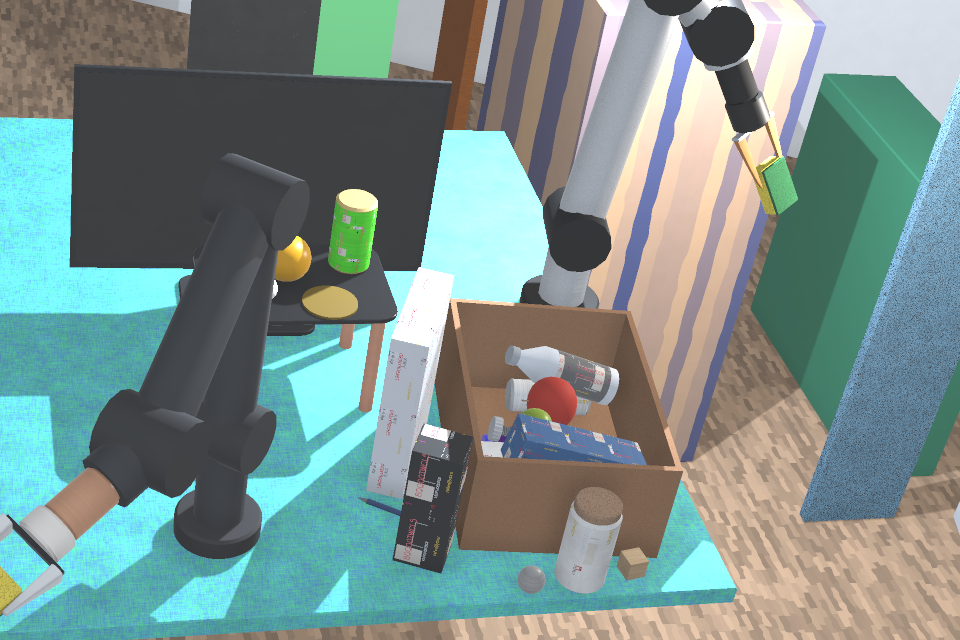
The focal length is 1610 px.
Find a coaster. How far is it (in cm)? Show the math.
Location: (330, 302)
Edge pixels: (302, 303), (357, 303)
Size in pixels = 357 − 302 = 55 px
Physical size ≈ 8.5 cm
Distance from the camera = focal length × physical size ÷ size in pixels = 1610 × 8.5 ÷ 55 = 248.8 cm
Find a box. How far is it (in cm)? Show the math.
Location: (432, 497)
Edge pixels: (405, 493), (459, 504)
Size in pixels = √((459 − 405)² + (504 − 493)²) = 55 px
Physical size ≈ 7.7 cm
Distance from the camera = focal length × physical size ÷ size in pixels = 1610 × 7.7 ÷ 55 = 225.4 cm
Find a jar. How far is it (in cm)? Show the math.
Location: (589, 540)
Edge pixels: (574, 591), (603, 488)
Size in pixels = √((603 − 574)² + (591 − 488)²) = 107 px
Physical size ≈ 15.7 cm
Distance from the camera = focal length × physical size ÷ size in pixels = 1610 × 15.7 ÷ 107 = 236.2 cm
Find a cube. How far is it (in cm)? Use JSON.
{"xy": [632, 563], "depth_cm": 233.2}
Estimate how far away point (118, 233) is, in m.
2.607
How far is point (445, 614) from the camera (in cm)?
225.2
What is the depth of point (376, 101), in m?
2.571
